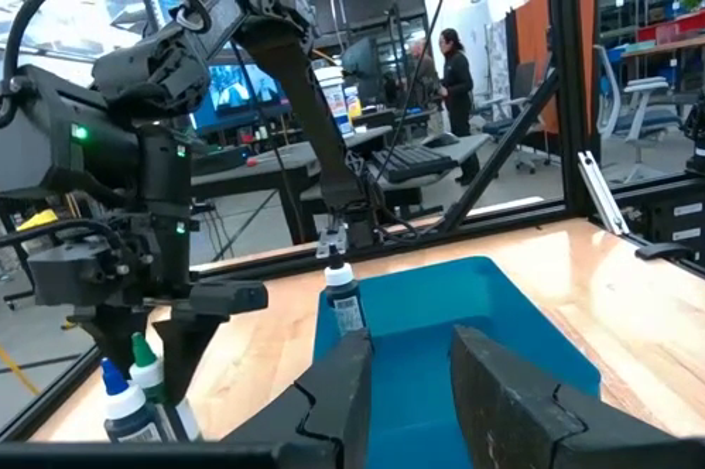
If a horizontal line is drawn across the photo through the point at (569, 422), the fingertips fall above it.
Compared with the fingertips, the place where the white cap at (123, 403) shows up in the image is lower.
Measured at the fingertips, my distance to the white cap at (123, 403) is 28 centimetres.
